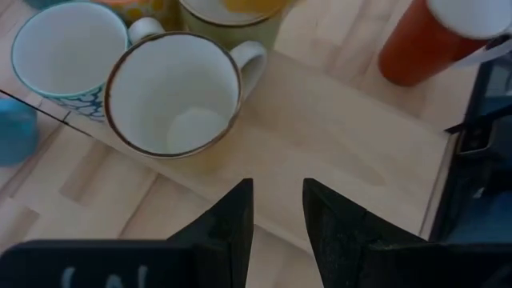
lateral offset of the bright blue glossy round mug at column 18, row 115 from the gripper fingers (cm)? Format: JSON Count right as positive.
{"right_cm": -26.5}

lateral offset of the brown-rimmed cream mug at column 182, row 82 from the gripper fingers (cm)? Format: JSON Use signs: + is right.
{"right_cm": -7.7}

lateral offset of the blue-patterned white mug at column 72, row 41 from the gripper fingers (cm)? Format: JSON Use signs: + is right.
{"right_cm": -17.3}

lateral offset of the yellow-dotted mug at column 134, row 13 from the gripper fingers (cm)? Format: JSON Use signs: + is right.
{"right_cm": -11.3}

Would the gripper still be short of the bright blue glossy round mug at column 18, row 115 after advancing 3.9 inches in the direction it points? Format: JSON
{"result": true}

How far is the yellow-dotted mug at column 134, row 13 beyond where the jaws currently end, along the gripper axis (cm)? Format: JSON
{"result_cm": 14.1}

